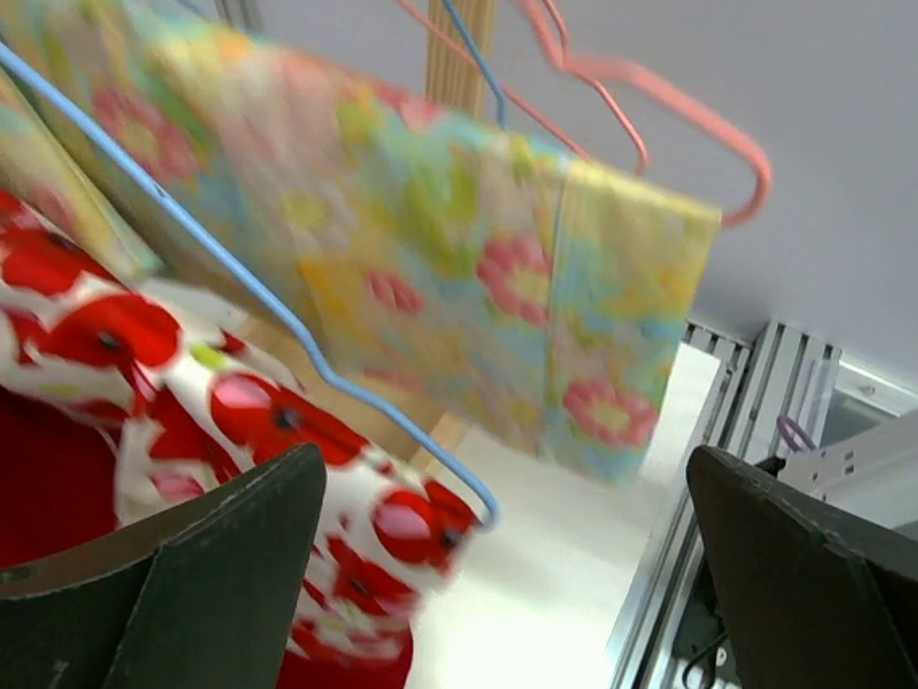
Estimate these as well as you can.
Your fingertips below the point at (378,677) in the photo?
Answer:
no
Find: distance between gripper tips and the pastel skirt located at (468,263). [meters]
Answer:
0.132
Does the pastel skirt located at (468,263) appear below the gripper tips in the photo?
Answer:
no
